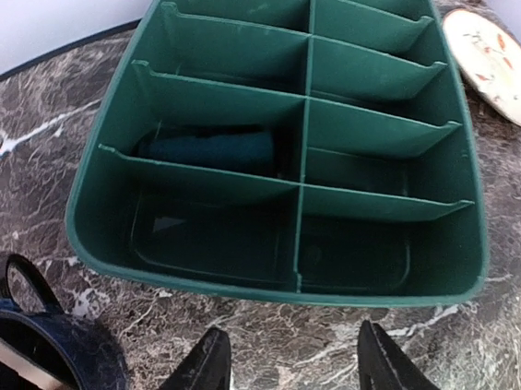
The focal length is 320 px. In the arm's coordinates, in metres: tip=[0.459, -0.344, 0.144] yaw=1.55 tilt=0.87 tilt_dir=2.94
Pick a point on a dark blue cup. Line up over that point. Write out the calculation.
Dark blue cup: at (72, 347)
Spot straight below the gripper: (254, 323)
Error right in the image ≈ -0.099 m
Error up in the image ≈ -0.019 m
Image right, in the arm's axes = (cos(yaw), sin(yaw)) = (cos(1.55), sin(1.55)) = (0.021, 1.000)
Image up, in the arm's axes = (-sin(yaw), cos(yaw)) = (-1.000, 0.021)
Move = error right × image right + error up × image up = -0.099 × (0.021, 1.000) + (-0.019) × (-1.000, 0.021) = (0.017, -0.099) m
New position = tip + move = (0.459, -0.344) + (0.017, -0.099) = (0.476, -0.443) m
Length of the move = √(0.017² + (-0.099)²) = 0.100 m
Lined up to begin with (within 0.02 m)? 0.100 ≥ 0.02, so no
